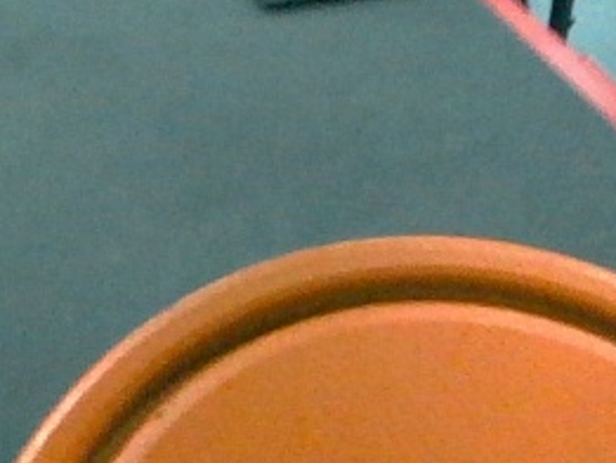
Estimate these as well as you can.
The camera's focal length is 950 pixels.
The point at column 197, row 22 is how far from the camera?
92.7 centimeters
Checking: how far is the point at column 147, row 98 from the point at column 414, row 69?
22.4 centimeters
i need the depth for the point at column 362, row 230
59.5 centimeters
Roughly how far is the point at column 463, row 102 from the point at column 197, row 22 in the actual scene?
30.1 centimeters
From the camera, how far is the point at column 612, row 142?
69.7 centimeters
